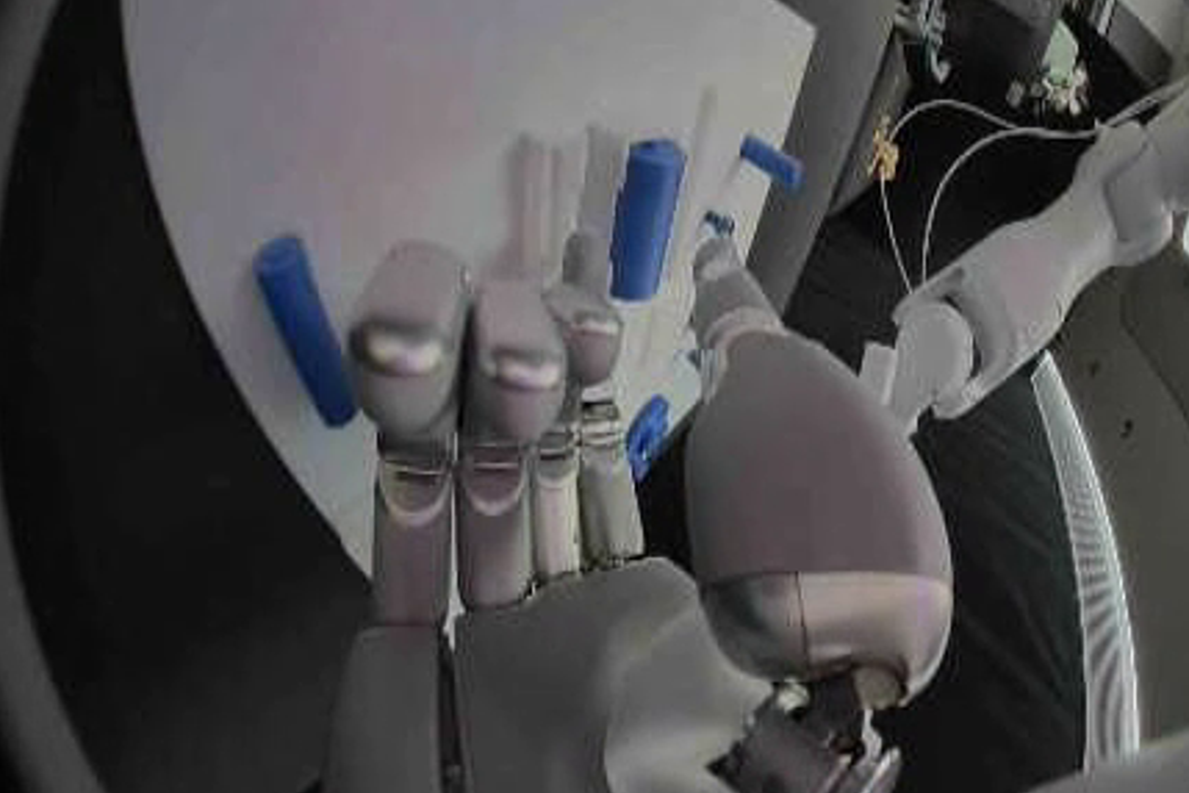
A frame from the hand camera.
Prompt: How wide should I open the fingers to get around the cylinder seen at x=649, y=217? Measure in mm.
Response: About 24 millimetres.

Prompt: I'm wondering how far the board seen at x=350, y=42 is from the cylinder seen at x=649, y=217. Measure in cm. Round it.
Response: About 12 centimetres.

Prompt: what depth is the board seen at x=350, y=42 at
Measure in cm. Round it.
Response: About 6 centimetres.

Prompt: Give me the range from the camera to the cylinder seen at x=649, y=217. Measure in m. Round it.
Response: About 0.15 metres.

